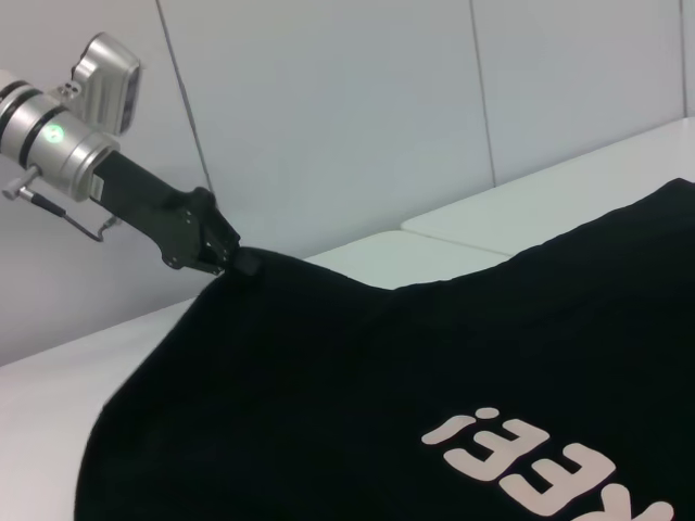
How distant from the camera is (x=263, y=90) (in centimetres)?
76.4

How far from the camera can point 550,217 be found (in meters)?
0.748

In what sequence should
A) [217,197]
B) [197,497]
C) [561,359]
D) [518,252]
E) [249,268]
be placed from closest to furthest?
1. [197,497]
2. [561,359]
3. [249,268]
4. [518,252]
5. [217,197]

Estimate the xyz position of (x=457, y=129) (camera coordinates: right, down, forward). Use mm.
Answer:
(140, -179, 893)

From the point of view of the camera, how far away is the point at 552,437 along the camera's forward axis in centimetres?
36.2

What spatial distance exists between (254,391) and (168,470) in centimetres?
9.1

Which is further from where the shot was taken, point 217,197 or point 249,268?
point 217,197

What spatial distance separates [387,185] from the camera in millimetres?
863

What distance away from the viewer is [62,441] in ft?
1.603

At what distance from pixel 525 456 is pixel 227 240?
0.312 metres

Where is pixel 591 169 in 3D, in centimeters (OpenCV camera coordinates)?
(32.8, -12.7, 91.5)

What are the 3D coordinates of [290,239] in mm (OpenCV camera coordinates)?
(-79, -28, 819)

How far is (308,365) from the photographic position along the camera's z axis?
1.630 ft

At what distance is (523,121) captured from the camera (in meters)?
0.939

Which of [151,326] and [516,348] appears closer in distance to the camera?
[516,348]

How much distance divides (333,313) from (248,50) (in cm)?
35.9

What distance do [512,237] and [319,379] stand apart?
12.73 inches

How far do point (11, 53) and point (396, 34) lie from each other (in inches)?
17.07

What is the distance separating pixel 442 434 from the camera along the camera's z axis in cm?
38.4

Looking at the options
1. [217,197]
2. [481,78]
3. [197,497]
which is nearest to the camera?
[197,497]

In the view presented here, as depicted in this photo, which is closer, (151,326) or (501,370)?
(501,370)

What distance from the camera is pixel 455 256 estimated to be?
690mm

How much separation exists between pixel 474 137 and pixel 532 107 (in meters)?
0.106
